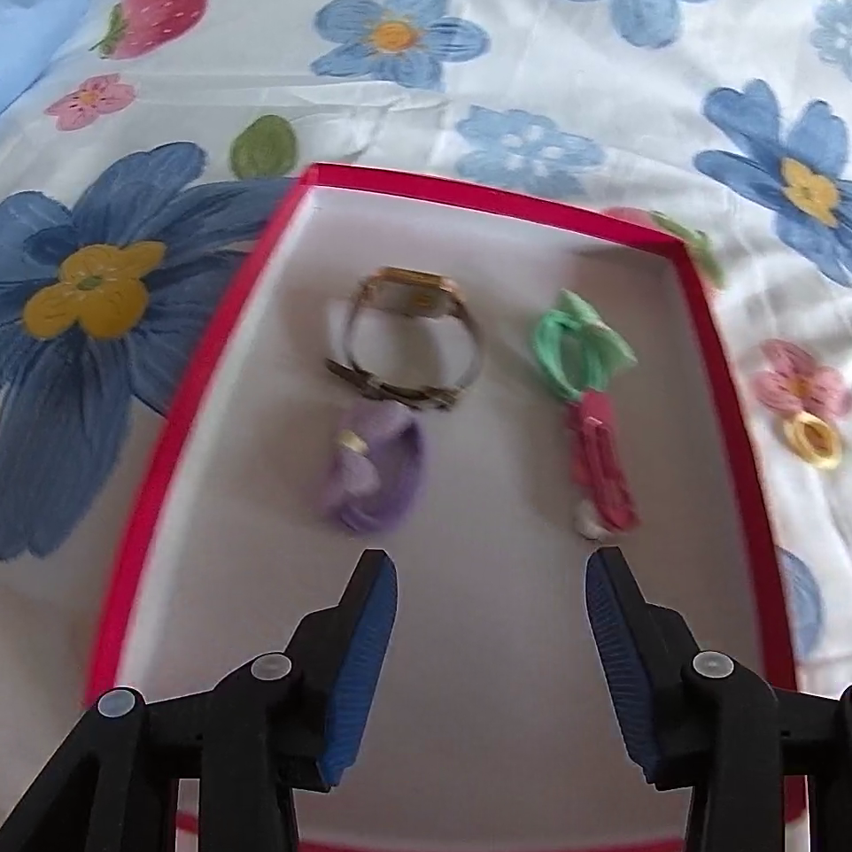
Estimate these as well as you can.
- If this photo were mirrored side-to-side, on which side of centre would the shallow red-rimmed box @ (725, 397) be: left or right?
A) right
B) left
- B)
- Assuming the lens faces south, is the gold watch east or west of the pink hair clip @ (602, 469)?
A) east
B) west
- A)
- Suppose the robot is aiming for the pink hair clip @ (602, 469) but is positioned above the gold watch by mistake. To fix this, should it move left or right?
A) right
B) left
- A)
